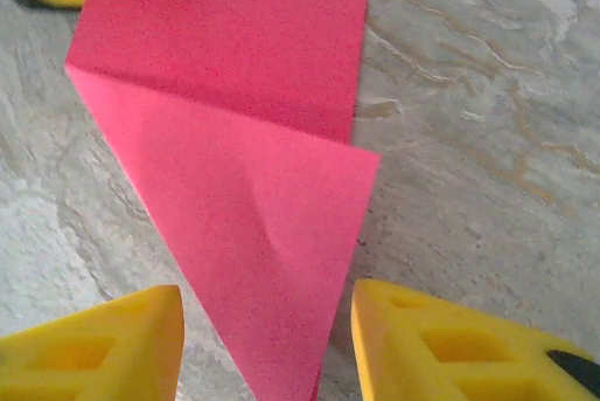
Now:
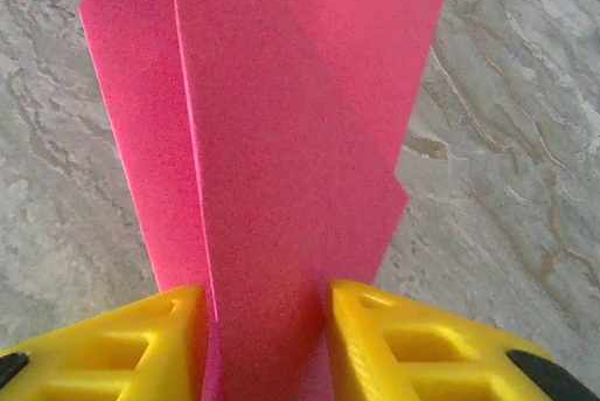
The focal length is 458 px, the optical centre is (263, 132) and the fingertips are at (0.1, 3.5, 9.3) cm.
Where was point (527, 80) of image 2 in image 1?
[469, 5]
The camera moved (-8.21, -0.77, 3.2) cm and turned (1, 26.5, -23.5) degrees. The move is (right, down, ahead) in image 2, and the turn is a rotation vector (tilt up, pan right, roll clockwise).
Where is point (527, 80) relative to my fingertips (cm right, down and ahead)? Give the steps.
In image 1: (469, 5)
Lens distortion: small
With the camera's turn undone = (469, 5) rotated by (-1, -26.5, 23.5) degrees = (277, 68)
Shift in x = 277 - 527 = -250 px
Pixels from centre = 277 - 263 = 14 px
Depth = (focal length * move right - pixels from centre * move ahead) / shift = (458 * (-8.21) - 14 * 3.2) / (-250) = (-3760.18 - 44.8) / (-250) = -3804.98 / (-250) = 15.2 cm
Right of the camera ~ 8.9 cm
Down from the camera ~ -1.8 cm
From the fingertips = (right, down, depth) - fingertips = (8.9, -1.8, 15.2) - (0.1, 3.5, 9.3) = (8.8, -5.3, 5.9) cm
Between the fingers? no
